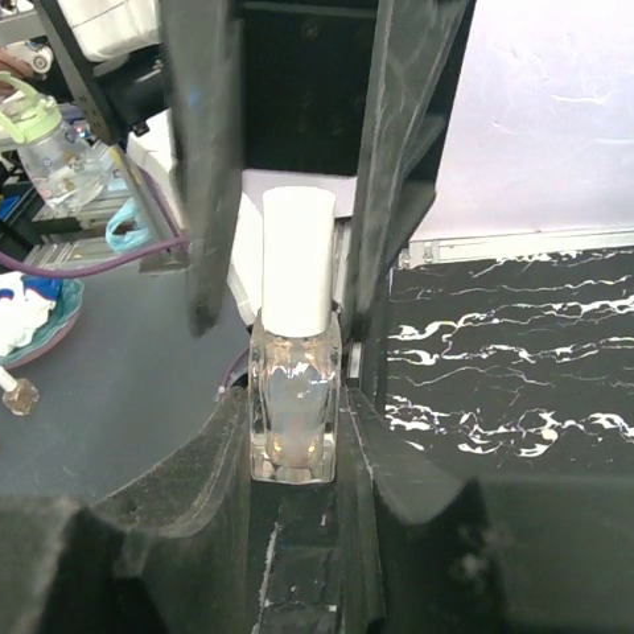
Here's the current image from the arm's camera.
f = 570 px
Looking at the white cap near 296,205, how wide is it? Roughly 0.015 meters
